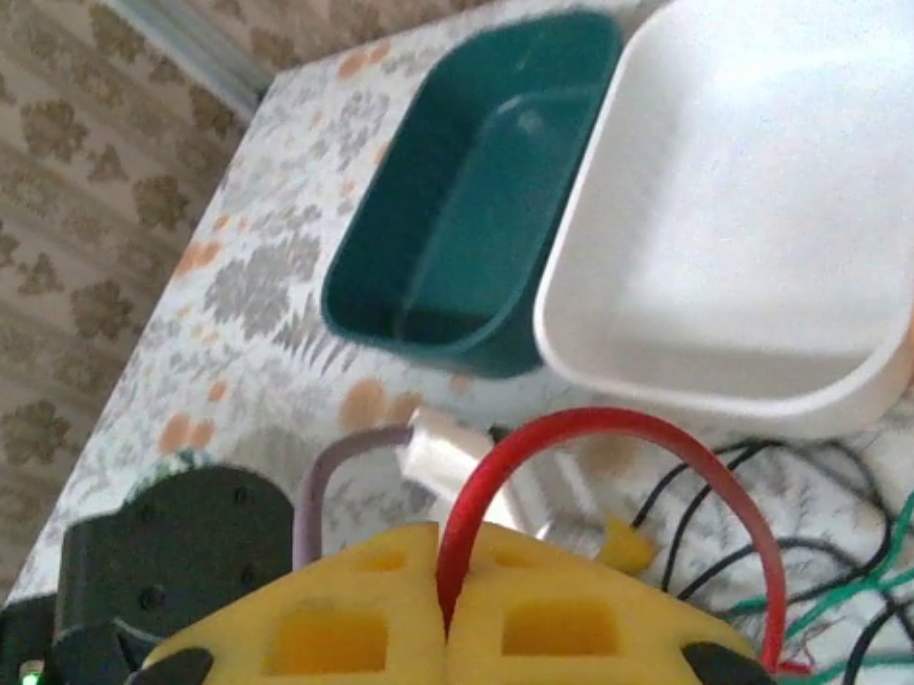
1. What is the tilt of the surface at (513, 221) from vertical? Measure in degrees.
Roughly 89 deg
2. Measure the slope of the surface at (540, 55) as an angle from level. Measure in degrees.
Roughly 80 deg
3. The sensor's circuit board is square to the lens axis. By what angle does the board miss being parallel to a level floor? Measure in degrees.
Roughly 46 deg
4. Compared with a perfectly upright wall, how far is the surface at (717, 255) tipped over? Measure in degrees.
Roughly 89 deg
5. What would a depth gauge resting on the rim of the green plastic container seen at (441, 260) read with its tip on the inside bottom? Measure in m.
Roughly 0.06 meters
